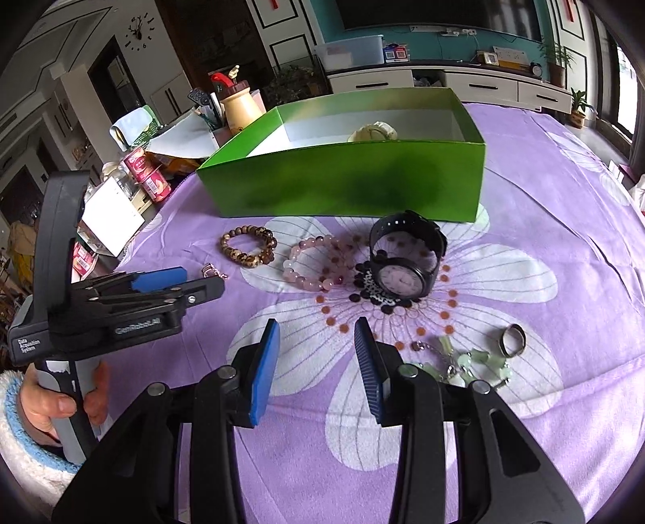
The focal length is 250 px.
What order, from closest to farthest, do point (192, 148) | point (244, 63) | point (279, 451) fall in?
point (279, 451) < point (192, 148) < point (244, 63)

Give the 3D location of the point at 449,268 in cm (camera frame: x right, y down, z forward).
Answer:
(9.4, 0.5, 16.2)

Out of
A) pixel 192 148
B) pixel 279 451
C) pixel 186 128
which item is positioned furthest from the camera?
pixel 186 128

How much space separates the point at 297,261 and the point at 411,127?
26.7cm

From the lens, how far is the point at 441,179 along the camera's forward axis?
161 mm

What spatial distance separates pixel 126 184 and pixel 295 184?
511 millimetres

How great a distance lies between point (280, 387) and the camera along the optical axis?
0.141 metres

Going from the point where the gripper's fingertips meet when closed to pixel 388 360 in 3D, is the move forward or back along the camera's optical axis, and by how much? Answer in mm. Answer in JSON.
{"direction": "back", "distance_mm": 43}

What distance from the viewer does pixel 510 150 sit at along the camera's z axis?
238 millimetres

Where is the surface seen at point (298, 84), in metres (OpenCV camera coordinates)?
(-0.162, -1.395, 1.577)

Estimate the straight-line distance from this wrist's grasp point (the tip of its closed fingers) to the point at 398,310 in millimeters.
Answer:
57

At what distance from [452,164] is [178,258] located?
0.962 ft

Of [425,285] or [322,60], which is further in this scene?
[322,60]

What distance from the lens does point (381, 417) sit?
6.7 centimetres

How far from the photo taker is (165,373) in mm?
165

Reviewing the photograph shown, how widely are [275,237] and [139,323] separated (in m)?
0.153

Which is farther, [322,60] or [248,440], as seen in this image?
[322,60]

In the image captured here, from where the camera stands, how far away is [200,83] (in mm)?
1893

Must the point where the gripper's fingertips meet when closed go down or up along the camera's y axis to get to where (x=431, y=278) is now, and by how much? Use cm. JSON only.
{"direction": "up", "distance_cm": 2.7}

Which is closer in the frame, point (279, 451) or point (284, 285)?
point (279, 451)

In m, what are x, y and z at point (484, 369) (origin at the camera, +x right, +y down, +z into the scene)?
(0.095, 0.061, 0.109)

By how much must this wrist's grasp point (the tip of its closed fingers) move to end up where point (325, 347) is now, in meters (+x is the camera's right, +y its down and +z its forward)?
(0.003, 0.018, 0.023)

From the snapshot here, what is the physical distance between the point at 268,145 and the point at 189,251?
20.2cm

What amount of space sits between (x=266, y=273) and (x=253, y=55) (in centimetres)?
397.9

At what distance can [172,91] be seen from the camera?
1.888m

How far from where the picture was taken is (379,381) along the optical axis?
7.5 centimetres

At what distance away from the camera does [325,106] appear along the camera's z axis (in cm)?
32.5
